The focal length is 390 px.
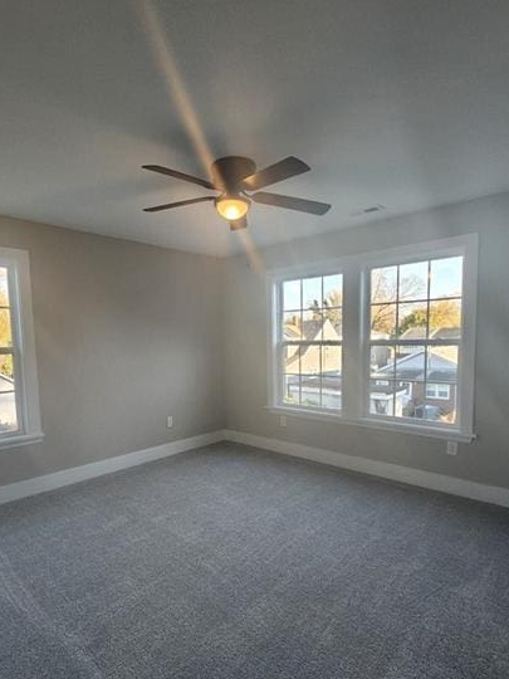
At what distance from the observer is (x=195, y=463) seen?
4337mm

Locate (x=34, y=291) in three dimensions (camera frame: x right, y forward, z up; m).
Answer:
(-2.06, 3.57, 0.43)

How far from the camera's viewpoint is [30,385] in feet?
11.5

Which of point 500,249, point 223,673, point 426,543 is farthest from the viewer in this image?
point 500,249

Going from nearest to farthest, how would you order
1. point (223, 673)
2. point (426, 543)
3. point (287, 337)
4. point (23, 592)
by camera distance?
point (223, 673) < point (23, 592) < point (426, 543) < point (287, 337)

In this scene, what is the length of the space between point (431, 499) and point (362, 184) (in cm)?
264

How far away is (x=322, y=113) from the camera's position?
7.11 feet

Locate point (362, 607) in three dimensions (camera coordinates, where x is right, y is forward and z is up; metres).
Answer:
(0.57, 2.00, -1.42)

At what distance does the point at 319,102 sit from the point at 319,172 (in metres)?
0.81

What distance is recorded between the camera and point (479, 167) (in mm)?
2906

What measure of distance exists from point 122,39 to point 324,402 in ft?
12.1

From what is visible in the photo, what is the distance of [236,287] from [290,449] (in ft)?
7.16

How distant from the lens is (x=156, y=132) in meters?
2.23

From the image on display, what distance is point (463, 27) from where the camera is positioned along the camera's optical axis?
1653mm

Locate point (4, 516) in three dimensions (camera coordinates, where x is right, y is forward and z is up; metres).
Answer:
(-2.07, 2.99, -1.47)

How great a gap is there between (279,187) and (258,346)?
2.25 m

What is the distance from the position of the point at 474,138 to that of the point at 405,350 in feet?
6.21

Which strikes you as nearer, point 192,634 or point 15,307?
point 192,634

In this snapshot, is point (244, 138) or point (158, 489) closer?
point (244, 138)

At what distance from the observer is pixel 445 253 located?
368 cm

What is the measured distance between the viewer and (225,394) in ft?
17.7

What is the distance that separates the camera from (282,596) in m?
2.08

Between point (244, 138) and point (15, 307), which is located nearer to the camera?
point (244, 138)
